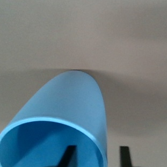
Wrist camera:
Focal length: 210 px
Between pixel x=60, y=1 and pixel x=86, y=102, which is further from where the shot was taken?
pixel x=60, y=1
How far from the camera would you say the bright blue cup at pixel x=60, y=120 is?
120 millimetres
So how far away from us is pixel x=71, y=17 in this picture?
200 millimetres
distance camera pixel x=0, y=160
156 millimetres
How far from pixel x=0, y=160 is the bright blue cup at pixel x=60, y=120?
67 millimetres
